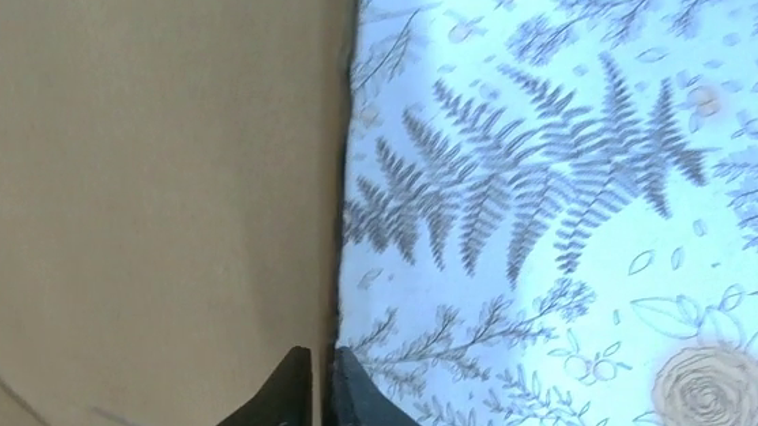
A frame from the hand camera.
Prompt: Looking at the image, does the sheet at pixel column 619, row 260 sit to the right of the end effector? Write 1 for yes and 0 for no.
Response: 1

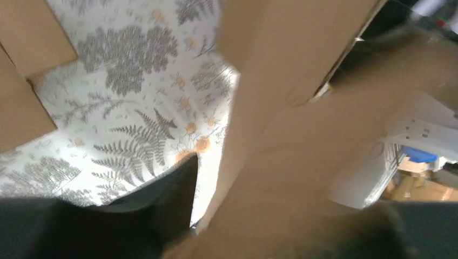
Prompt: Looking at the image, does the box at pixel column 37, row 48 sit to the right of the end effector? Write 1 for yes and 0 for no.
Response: 0

